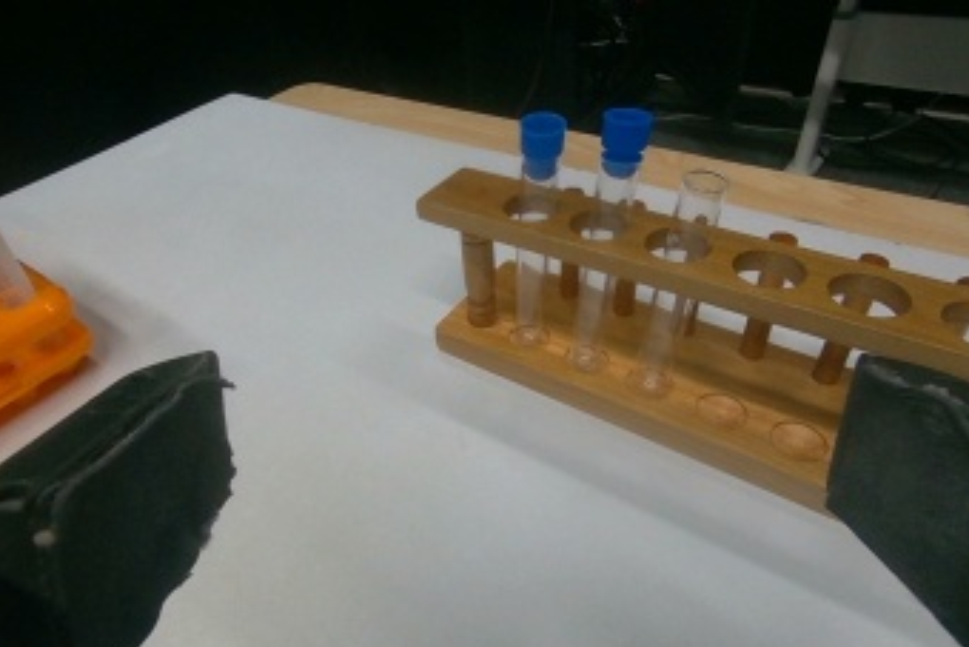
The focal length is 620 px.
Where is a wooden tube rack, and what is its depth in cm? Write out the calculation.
Position in the image: (748, 414)
Edge pixels: (708, 461), (757, 238)
Apparent size = sqrt((757 - 708)^2 + (461 - 238)^2) = 228 px
True size ≈ 8.9 cm
Depth = focal length * true size / apparent size = 620 * 8.9 / 228 = 24.2 cm
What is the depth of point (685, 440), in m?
0.25
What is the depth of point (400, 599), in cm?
21.9
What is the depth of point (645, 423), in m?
0.26
